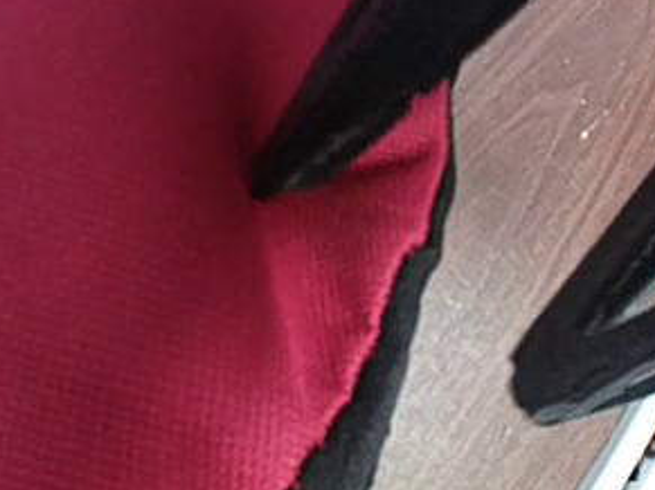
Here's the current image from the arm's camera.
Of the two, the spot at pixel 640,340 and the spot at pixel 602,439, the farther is the spot at pixel 602,439.
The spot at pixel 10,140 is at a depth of 0.086 metres.
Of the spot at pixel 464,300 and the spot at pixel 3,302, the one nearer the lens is the spot at pixel 3,302.
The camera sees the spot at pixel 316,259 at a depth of 0.090 metres.
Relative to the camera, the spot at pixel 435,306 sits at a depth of 0.219 metres.
